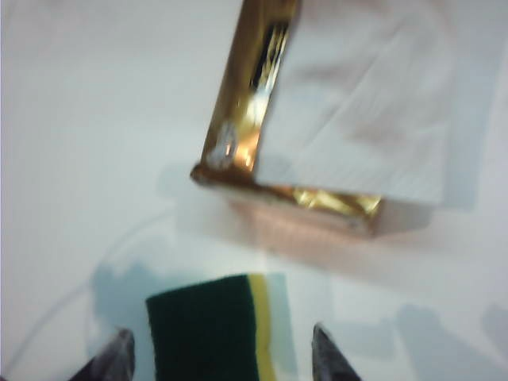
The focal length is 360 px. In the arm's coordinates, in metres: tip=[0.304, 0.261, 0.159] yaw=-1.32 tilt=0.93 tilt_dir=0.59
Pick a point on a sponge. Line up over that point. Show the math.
Sponge: pixel (210, 334)
Going straight down, the gripper lands at: (336, 318)
Offset right in the picture ≈ -0.066 m
Offset up in the picture ≈ -0.010 m
Picture right, in the arm's axes = (cos(yaw), sin(yaw)) = (cos(-1.32), sin(-1.32)) = (0.248, -0.969)
Picture up, in the arm's axes = (-sin(yaw), cos(yaw)) = (0.969, 0.248)
Move = offset right * picture right + offset up * picture up = -0.066 * (0.248, -0.969) + (-0.010) * (0.969, 0.248) = (-0.026, 0.061) m
Goal = tip + move = (0.304, 0.261) + (-0.026, 0.061) = (0.278, 0.322) m
Distance to move = sqrt((-0.026)^2 + 0.061^2) = 0.066 m
Already lined up (within 0.02 m)? 0.066 >= 0.02, so no
